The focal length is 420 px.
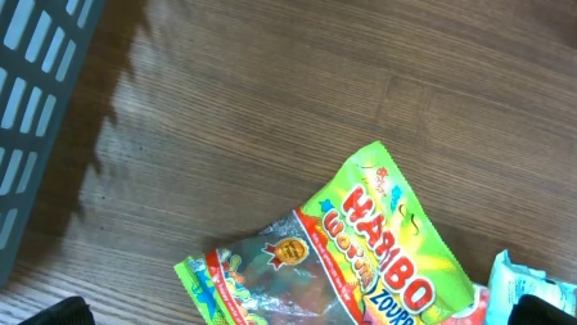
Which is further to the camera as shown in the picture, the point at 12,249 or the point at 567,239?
the point at 567,239

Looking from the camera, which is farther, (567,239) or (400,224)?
(567,239)

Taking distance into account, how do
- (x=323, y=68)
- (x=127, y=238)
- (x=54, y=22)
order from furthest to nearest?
1. (x=323, y=68)
2. (x=127, y=238)
3. (x=54, y=22)

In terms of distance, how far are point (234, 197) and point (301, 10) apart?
0.157 meters

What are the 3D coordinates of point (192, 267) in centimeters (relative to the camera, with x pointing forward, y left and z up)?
(30.0, 6.9, -7.6)

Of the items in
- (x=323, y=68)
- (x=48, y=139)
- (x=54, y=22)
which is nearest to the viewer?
(x=54, y=22)

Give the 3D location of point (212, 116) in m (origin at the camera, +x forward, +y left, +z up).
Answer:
(0.323, 0.058, 0.035)

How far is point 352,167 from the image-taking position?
30.1 cm

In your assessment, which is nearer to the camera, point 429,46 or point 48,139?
point 48,139

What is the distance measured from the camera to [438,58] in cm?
34.2

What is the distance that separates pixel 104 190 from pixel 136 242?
0.045m

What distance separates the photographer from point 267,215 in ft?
1.053

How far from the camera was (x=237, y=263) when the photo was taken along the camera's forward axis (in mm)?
290

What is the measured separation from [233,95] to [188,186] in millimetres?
78

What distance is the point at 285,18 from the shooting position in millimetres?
334

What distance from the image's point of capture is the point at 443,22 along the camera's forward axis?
345mm

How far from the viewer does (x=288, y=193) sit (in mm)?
323

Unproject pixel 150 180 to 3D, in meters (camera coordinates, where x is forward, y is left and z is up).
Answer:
(0.316, 0.103, -0.014)

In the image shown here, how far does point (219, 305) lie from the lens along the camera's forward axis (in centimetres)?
29.1

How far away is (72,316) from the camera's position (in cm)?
8.8

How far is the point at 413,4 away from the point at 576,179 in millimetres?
203

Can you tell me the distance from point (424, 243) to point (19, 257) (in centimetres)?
29.2

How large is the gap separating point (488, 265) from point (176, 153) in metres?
0.265
